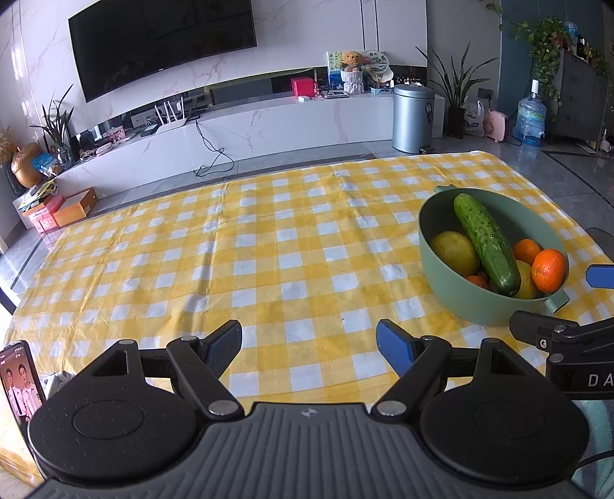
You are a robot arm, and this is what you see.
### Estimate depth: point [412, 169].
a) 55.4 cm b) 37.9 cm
a)

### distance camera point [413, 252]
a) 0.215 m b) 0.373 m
b)

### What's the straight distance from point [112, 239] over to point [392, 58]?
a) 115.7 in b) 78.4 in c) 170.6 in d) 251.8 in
b)

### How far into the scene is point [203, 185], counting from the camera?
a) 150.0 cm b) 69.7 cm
a)

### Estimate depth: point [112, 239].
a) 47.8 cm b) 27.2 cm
a)

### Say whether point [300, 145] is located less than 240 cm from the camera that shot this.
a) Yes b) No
a)

